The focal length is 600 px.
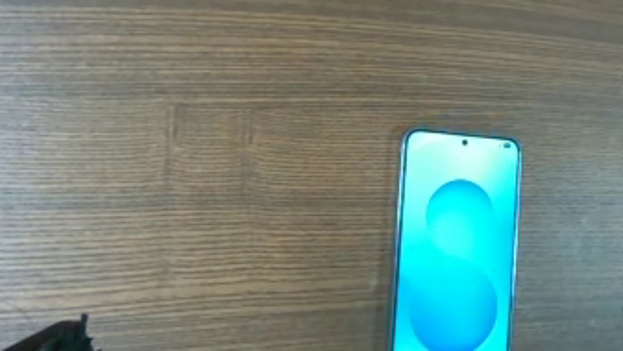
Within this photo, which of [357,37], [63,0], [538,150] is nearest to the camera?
[63,0]

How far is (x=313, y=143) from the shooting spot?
1.036 feet

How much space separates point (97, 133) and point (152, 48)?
48 mm

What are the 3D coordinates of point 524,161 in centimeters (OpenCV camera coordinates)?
(12.5, -0.8, 33.9)

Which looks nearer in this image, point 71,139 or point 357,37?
point 71,139

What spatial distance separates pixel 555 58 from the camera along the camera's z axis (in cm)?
34.4

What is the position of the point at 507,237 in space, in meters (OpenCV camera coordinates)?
(0.110, 0.035, 0.327)

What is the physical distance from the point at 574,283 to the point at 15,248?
11.66 inches

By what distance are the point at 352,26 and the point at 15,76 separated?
16.3cm

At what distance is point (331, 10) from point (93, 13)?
11.7 cm

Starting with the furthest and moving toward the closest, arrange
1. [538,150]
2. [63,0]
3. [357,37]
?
[538,150]
[357,37]
[63,0]

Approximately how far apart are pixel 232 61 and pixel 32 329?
0.15 meters

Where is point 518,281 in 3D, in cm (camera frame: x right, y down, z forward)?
(12.0, 6.2, 33.8)

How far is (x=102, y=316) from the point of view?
29.6 centimetres

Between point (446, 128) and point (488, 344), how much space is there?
12.2 centimetres

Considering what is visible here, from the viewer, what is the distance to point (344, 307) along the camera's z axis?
0.32 meters

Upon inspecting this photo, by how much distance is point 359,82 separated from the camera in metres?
0.32

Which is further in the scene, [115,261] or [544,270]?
[544,270]

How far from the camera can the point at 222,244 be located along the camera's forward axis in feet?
1.00

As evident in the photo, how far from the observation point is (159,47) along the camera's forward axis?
0.990ft

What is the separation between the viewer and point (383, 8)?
32.4 centimetres

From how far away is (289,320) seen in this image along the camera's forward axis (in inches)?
12.31
